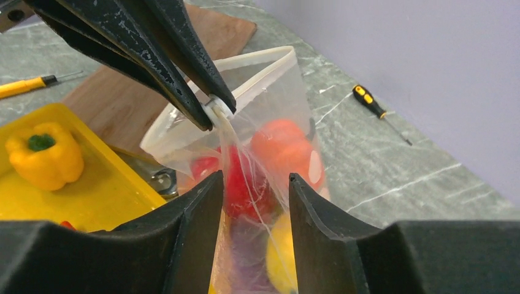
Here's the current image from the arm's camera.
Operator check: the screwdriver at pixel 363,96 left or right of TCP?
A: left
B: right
B: right

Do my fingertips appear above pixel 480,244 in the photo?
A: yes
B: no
A: yes

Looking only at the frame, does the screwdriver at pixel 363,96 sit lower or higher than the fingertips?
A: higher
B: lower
A: higher

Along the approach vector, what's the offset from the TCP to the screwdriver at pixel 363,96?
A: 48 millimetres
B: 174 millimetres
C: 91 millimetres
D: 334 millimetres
D: 334 millimetres

